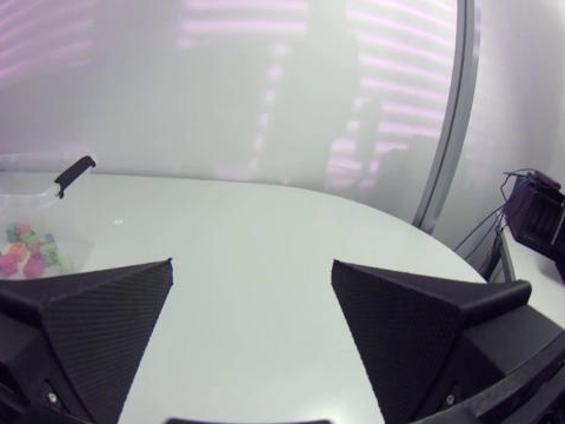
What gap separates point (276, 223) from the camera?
0.604 metres

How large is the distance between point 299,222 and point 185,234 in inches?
10.28

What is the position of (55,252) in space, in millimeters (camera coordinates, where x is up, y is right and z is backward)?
(-63, -315, -274)

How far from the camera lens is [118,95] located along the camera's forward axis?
60.8 centimetres

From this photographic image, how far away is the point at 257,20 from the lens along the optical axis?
0.581 m

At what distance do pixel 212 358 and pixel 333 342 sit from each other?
0.536 ft

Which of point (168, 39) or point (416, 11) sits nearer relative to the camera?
point (168, 39)

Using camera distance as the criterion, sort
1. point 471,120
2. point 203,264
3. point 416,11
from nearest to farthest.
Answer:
point 203,264, point 416,11, point 471,120

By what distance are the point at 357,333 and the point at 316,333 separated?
0.959 ft

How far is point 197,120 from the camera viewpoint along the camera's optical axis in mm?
690

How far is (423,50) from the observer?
672 millimetres

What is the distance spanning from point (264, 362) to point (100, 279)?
0.964 feet

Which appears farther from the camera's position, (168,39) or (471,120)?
(471,120)

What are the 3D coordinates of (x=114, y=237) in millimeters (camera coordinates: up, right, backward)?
(-54, -326, -450)

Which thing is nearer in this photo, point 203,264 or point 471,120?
point 203,264

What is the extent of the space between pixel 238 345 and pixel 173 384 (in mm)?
99

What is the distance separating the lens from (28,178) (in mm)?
328

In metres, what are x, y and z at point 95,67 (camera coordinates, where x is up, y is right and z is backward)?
(0.415, -0.529, -0.549)

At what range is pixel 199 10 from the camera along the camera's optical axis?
0.539 meters

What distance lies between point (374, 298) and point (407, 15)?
91.6 cm

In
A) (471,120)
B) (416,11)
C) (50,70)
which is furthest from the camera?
(471,120)

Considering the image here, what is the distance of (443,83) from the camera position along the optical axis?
0.735 meters

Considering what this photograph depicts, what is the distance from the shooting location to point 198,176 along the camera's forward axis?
77.0cm
